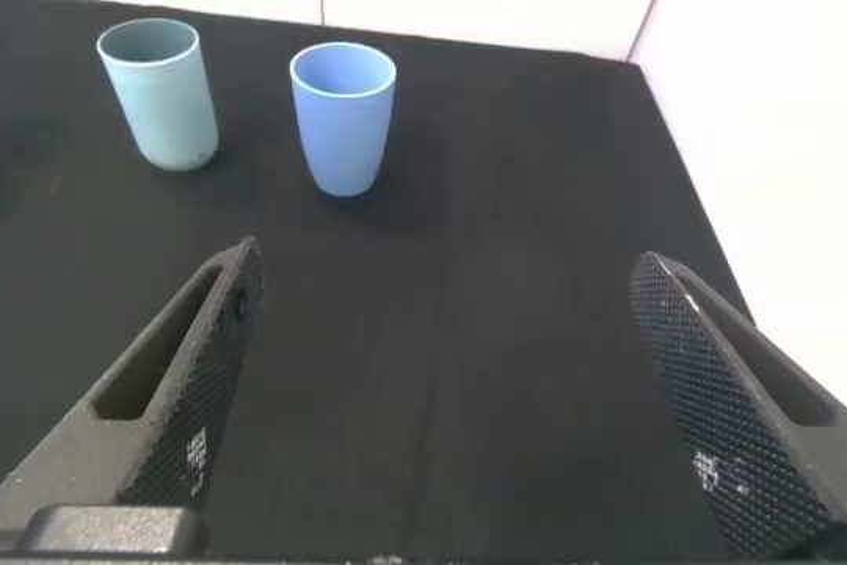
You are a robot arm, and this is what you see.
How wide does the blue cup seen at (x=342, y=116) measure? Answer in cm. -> 7.0 centimetres
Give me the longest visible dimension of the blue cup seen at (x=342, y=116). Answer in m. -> 0.120 metres
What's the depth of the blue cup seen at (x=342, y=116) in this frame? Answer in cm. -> 36.3 centimetres
